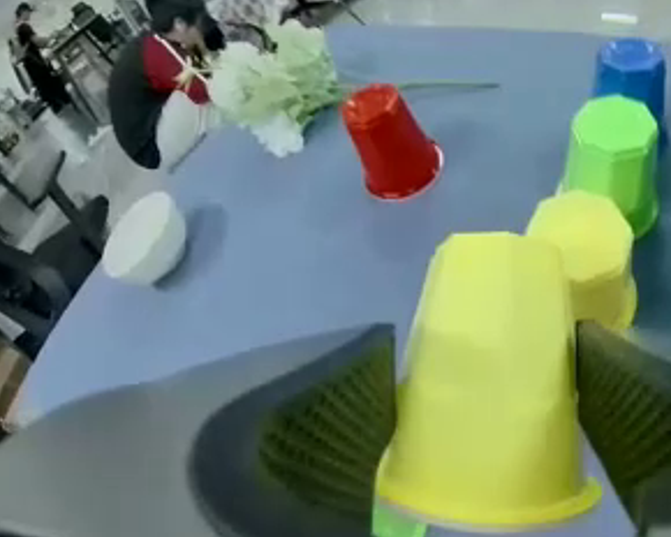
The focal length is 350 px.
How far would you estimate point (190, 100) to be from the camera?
1537 mm

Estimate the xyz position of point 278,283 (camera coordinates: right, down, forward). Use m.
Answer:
(-0.047, 0.013, 0.318)

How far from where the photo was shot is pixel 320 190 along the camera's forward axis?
347 mm

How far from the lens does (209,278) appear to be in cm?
36.7

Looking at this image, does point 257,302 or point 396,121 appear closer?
point 396,121

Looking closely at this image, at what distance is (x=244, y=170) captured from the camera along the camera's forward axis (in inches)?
16.91

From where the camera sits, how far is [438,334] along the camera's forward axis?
116 millimetres

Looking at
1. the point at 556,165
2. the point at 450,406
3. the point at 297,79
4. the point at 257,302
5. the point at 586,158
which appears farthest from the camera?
the point at 297,79

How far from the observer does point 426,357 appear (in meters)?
0.117

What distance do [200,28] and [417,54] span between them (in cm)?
158.2

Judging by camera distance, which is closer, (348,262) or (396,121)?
(396,121)

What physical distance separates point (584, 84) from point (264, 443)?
359 millimetres

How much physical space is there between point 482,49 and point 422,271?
29.2 centimetres

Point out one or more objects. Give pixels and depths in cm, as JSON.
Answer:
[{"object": "held yellow cup", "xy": [484, 369], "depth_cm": 10.5}]

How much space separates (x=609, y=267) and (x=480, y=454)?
8.9cm

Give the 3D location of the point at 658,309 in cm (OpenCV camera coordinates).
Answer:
(18.1, 3.9, 15.4)

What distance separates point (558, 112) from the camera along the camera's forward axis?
9.62 inches

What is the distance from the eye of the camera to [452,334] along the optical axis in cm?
11.3
